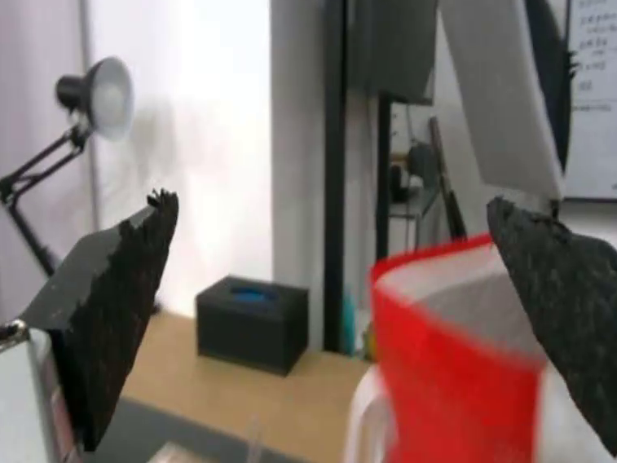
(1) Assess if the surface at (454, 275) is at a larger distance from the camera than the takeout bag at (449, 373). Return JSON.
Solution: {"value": true}
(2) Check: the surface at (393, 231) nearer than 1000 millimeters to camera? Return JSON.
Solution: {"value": false}
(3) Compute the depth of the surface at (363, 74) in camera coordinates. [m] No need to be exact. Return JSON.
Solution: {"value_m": 0.84}
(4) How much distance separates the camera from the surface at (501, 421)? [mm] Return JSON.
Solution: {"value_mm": 144}
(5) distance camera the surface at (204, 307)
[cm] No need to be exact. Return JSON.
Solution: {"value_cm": 78}
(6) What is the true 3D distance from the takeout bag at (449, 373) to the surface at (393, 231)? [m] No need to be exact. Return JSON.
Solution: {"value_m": 1.72}
